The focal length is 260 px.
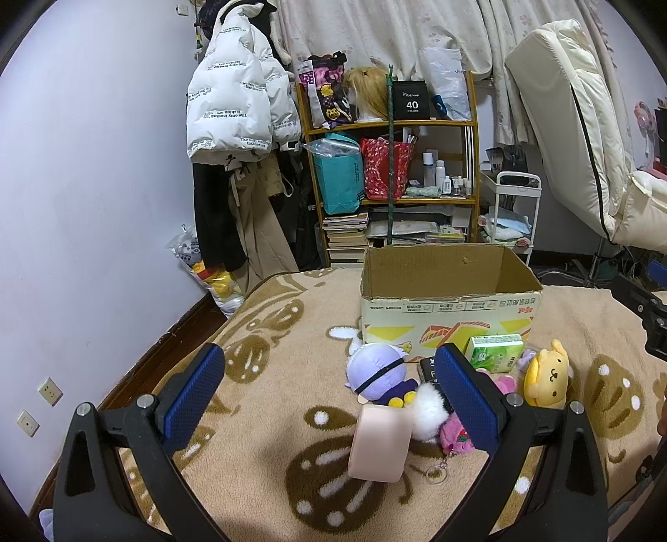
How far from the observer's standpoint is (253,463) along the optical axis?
22.5 centimetres

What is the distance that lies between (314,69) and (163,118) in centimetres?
72.2

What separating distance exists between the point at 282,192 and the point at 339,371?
0.938 m

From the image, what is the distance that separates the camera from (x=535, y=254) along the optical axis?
1.129 metres

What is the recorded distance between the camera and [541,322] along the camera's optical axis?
33.4 centimetres

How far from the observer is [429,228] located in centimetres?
105.4

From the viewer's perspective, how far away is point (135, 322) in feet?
2.821

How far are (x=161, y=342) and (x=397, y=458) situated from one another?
1167 millimetres

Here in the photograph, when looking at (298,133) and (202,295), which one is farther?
(202,295)

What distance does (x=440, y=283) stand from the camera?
41.1cm

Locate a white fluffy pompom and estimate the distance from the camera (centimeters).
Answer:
[429, 410], 21.5 centimeters

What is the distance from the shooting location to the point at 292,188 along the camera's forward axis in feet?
3.780

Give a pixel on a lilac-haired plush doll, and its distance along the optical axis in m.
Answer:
(375, 370), 0.271 m

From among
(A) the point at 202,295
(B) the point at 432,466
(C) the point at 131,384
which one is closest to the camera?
(B) the point at 432,466

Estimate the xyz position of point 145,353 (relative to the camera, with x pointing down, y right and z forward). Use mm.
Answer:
(366, -832, 899)

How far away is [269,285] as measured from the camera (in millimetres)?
604

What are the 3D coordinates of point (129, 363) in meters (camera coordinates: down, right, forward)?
(0.399, -0.872, 0.817)

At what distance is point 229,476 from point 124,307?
3.131 feet
